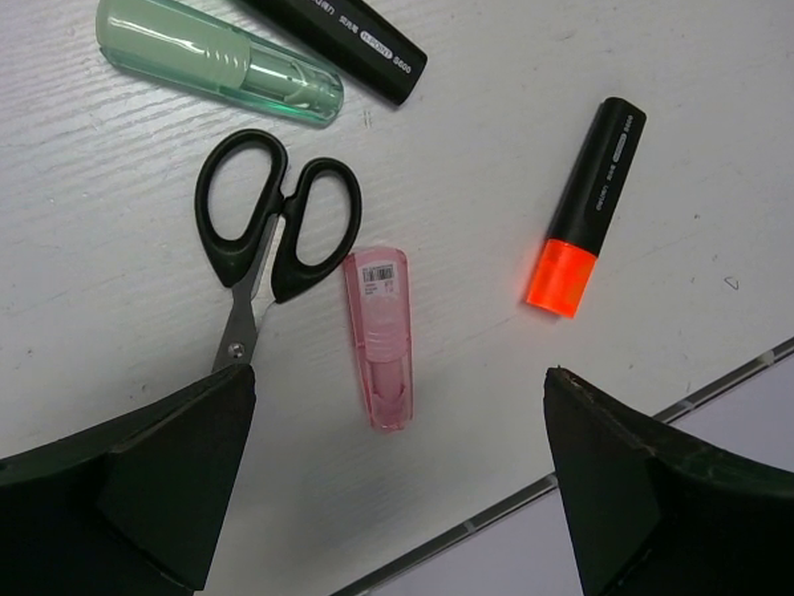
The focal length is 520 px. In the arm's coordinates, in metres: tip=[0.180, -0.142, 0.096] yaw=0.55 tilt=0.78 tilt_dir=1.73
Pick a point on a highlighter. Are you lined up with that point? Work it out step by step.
Highlighter: at (219, 60)
Spot straight below the gripper: (334, 325)
Gap right in the image ≈ -0.041 m
Gap up in the image ≈ 0.101 m
Image right, in the arm's axes = (cos(yaw), sin(yaw)) = (cos(0.55), sin(0.55)) = (0.853, 0.523)
Image up, in the arm's axes = (-sin(yaw), cos(yaw)) = (-0.523, 0.853)
Move = gap right · image right + gap up · image up = -0.041 · (0.853, 0.523) + 0.101 · (-0.523, 0.853) = (-0.088, 0.065) m
Target = tip + move = (0.180, -0.142) + (-0.088, 0.065) = (0.092, -0.077) m
Length of the move = √((-0.088)² + 0.065²) = 0.109 m
Lined up (within 0.02 m)? 0.109 ≥ 0.02, so no
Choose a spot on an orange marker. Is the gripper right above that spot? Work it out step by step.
Orange marker: at (588, 202)
Spot straight below the gripper: (334, 325)
Gap right in the image ≈ 0.118 m
Gap up in the image ≈ 0.053 m
Image right, in the arm's axes = (cos(yaw), sin(yaw)) = (cos(0.55), sin(0.55)) = (0.853, 0.523)
Image up, in the arm's axes = (-sin(yaw), cos(yaw)) = (-0.523, 0.853)
Move = gap right · image right + gap up · image up = 0.118 · (0.853, 0.523) + 0.053 · (-0.523, 0.853) = (0.073, 0.107) m
Target = tip + move = (0.180, -0.142) + (0.073, 0.107) = (0.253, -0.035) m
Length of the move = √(0.073² + 0.107²) = 0.130 m
Lined up (within 0.02 m)? 0.130 ≥ 0.02, so no
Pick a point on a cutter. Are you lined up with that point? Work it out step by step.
Cutter: at (381, 339)
Spot straight below the gripper: (334, 325)
Gap right in the image ≈ 0.018 m
Gap up in the image ≈ -0.005 m
Image right, in the arm's axes = (cos(yaw), sin(yaw)) = (cos(0.55), sin(0.55)) = (0.853, 0.523)
Image up, in the arm's axes = (-sin(yaw), cos(yaw)) = (-0.523, 0.853)
Move = gap right · image right + gap up · image up = 0.018 · (0.853, 0.523) + (-0.005) · (-0.523, 0.853) = (0.018, 0.005) m
Target = tip + move = (0.180, -0.142) + (0.018, 0.005) = (0.198, -0.137) m
Length of the move = √(0.018² + 0.005²) = 0.019 m
Lined up (within 0.02 m)? 0.019 < 0.02, so yes
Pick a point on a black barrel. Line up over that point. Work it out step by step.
Black barrel: at (332, 43)
Spot straight below the gripper: (334, 325)
Gap right in the image ≈ -0.001 m
Gap up in the image ≈ 0.111 m
Image right, in the arm's axes = (cos(yaw), sin(yaw)) = (cos(0.55), sin(0.55)) = (0.853, 0.523)
Image up, in the arm's axes = (-sin(yaw), cos(yaw)) = (-0.523, 0.853)
Move = gap right · image right + gap up · image up = -0.001 · (0.853, 0.523) + 0.111 · (-0.523, 0.853) = (-0.059, 0.094) m
Target = tip + move = (0.180, -0.142) + (-0.059, 0.094) = (0.121, -0.048) m
Length of the move = √((-0.059)² + 0.094²) = 0.111 m
Lined up already (within 0.02 m)? 0.111 ≥ 0.02, so no
